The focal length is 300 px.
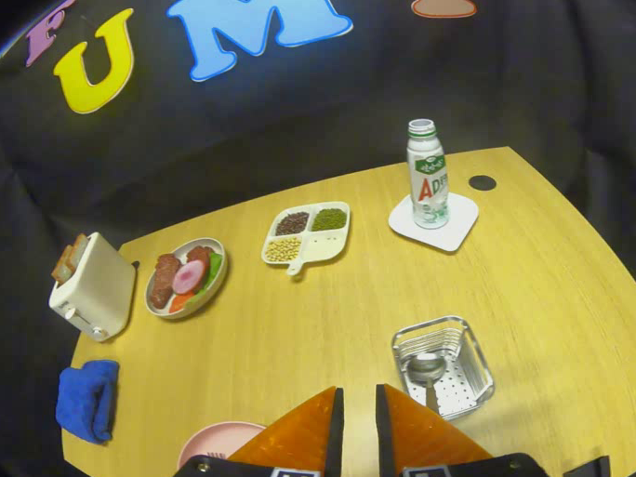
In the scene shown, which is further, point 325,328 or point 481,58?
point 481,58

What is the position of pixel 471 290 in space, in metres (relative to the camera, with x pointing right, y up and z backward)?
(0.201, -0.076, -0.351)

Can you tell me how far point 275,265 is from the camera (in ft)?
1.671

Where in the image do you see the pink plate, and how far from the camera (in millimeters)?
(209, 438), 278 millimeters

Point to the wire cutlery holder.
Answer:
[473,353]

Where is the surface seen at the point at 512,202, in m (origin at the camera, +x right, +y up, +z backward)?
(0.340, 0.083, -0.448)

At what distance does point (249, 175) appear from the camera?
68.0 centimetres

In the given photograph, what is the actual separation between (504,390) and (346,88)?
0.638 meters

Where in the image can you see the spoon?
(426, 369)

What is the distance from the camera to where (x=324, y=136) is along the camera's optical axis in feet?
2.023

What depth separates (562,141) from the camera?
1.825 ft

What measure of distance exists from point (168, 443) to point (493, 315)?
0.505 metres

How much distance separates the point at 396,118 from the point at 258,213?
38.3 cm

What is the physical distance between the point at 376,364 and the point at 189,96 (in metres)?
0.663

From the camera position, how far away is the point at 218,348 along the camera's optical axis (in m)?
0.408

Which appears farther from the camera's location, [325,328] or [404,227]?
[404,227]

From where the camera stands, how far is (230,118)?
0.577 m

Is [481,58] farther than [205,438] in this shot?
Yes

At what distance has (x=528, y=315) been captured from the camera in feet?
0.953

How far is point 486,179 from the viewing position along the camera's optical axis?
0.518 metres
